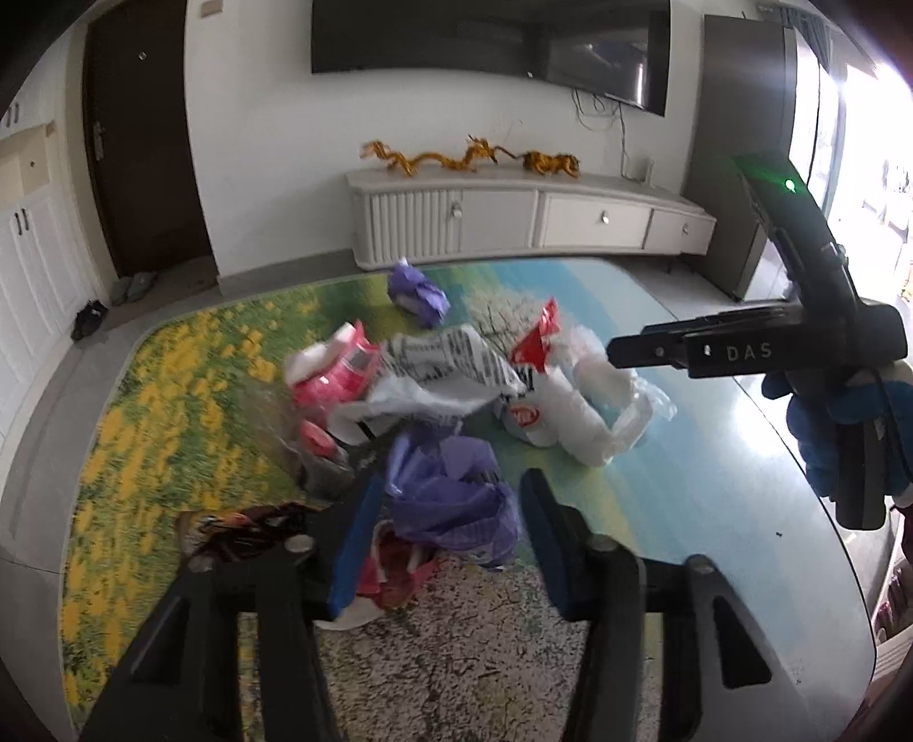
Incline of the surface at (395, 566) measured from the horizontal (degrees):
10
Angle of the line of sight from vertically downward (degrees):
47
